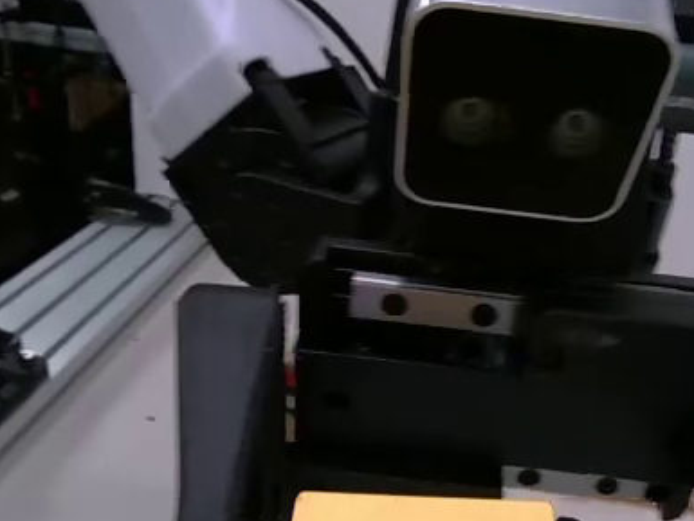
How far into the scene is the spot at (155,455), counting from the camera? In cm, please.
54.4 centimetres
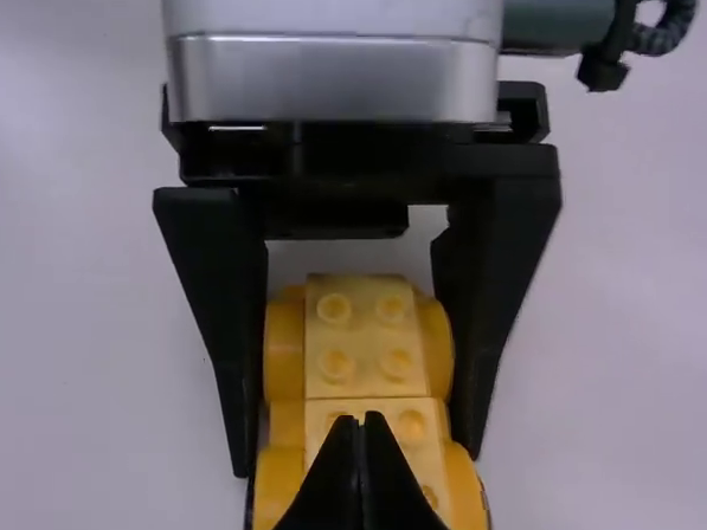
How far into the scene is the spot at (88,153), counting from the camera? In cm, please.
21.5 centimetres
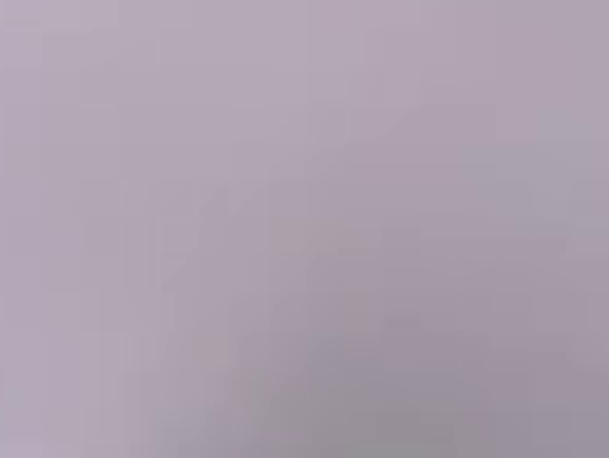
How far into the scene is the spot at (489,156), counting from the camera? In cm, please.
28.4 centimetres
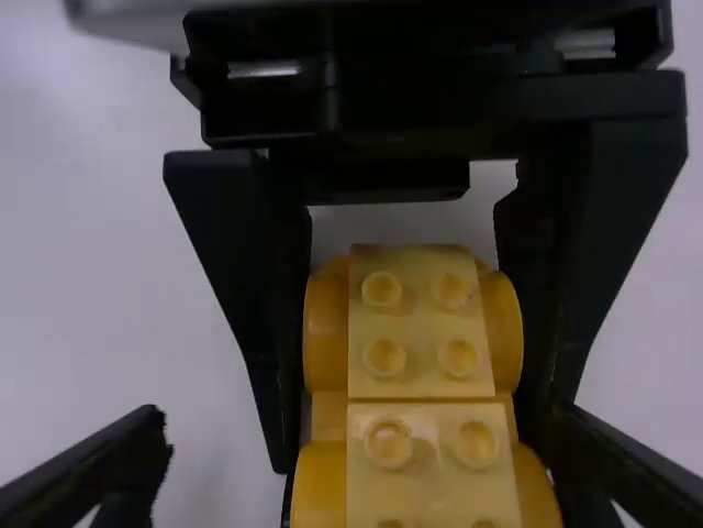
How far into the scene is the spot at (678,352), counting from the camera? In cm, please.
14.0 centimetres
